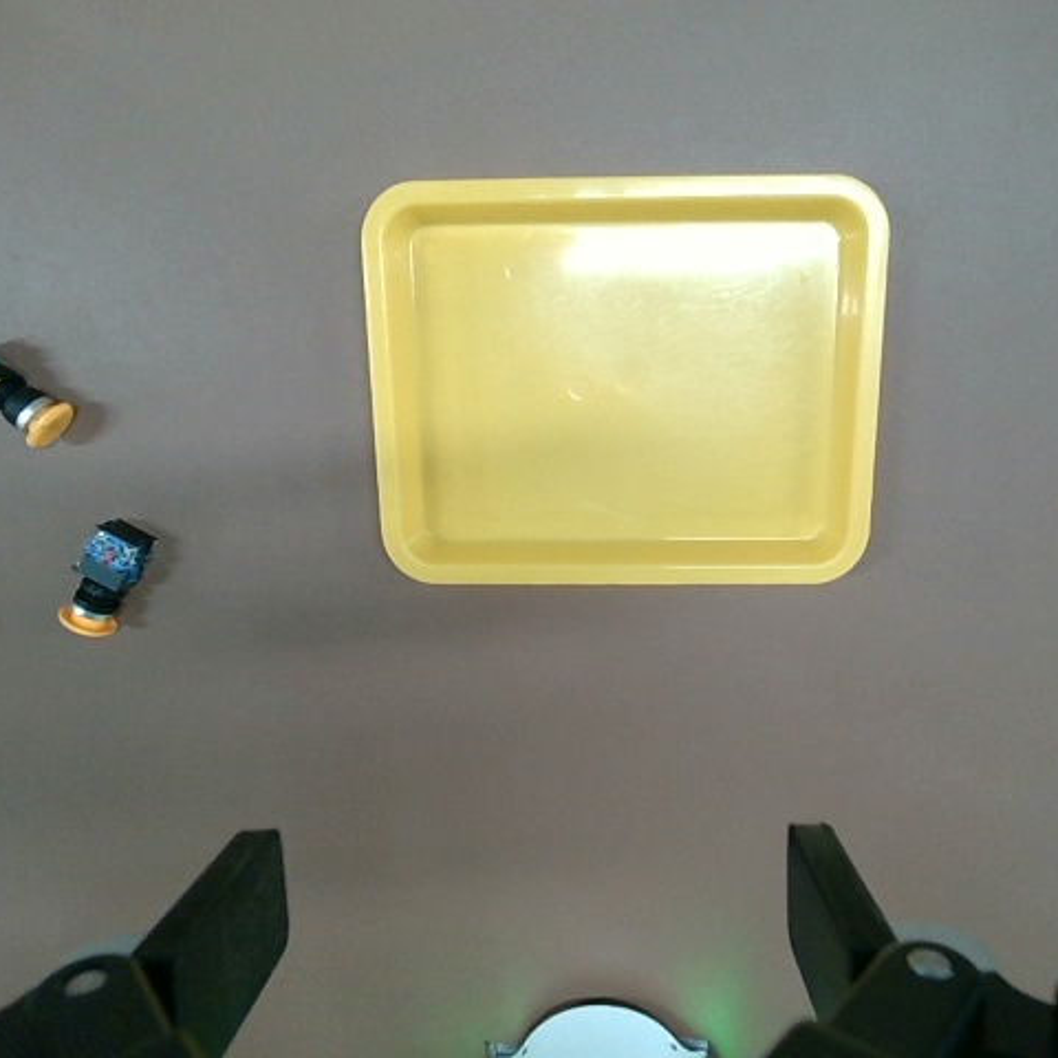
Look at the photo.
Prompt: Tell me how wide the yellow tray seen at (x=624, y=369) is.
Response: roughly 33.0 cm

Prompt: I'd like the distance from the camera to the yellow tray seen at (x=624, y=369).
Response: roughly 58.2 cm

